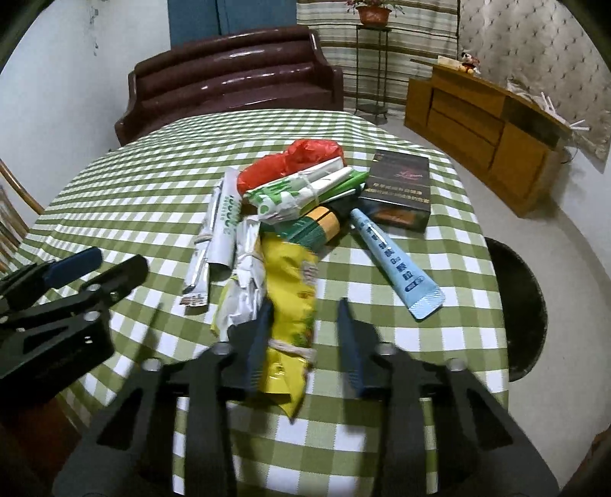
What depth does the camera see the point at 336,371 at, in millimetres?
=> I'd estimate 107 millimetres.
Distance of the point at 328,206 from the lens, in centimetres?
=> 16.0 centimetres.
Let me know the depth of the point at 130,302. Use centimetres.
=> Estimated at 13.6 centimetres.
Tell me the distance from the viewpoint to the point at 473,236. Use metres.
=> Looks like 0.156 metres.
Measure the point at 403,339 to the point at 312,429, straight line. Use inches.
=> Around 2.6 inches.
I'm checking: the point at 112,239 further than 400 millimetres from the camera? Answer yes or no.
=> no
